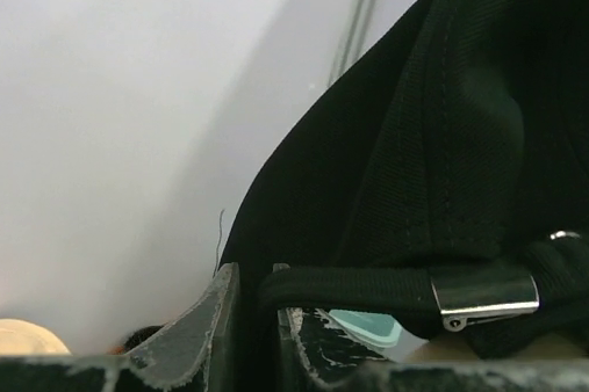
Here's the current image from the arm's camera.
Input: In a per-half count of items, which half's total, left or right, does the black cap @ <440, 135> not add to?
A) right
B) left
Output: B
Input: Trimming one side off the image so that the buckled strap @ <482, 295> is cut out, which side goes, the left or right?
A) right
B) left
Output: A
